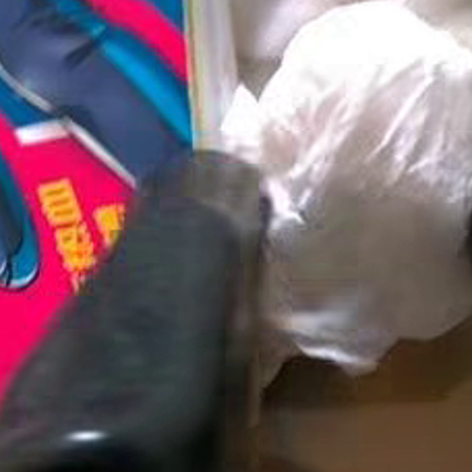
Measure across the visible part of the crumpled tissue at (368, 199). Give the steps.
Real size: about 4.0 cm
Edge pixels: (339, 9), (392, 347)
Size in the image = sqrt((392 - 339)^2 + (347 - 9)^2) = 342 px
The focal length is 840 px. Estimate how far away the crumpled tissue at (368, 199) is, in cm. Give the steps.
Distance = focal length * real size / size in the image = 840 * 4.0 / 342 = 9.8 cm
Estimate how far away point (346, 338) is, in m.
0.101
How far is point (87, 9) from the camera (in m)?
0.104
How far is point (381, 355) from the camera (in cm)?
10.2
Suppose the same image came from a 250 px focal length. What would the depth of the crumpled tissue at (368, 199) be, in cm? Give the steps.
Distance = focal length * real size / size in the image = 250 * 4.0 / 342 = 2.9 cm
